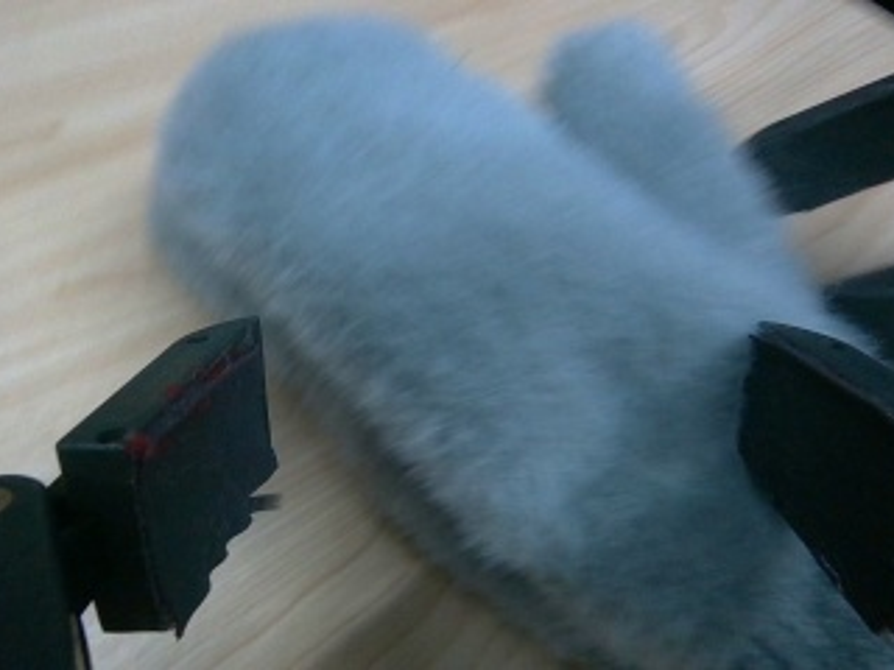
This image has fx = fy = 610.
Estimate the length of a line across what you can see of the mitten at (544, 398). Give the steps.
Real span: about 10.1 cm
Opposite edges: (402, 525), (769, 198)
Span in the image = sqrt((769 - 402)^2 + (525 - 198)^2) = 492 px
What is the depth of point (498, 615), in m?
0.129
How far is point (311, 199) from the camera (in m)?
0.095
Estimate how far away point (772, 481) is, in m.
0.081
